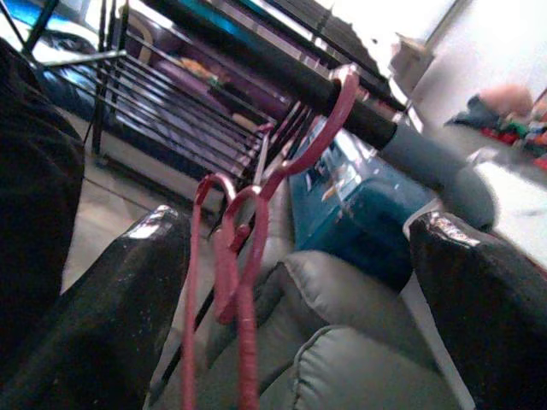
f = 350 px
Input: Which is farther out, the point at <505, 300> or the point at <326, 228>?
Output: point at <326, 228>
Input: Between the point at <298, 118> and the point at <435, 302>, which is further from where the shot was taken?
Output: point at <298, 118>
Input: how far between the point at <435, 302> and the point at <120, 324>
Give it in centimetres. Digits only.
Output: 7
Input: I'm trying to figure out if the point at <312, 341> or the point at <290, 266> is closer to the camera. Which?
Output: point at <312, 341>
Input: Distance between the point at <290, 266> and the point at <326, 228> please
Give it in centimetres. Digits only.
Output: 12
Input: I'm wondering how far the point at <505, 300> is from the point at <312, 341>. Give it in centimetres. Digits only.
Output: 43
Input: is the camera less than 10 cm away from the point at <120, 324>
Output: Yes.
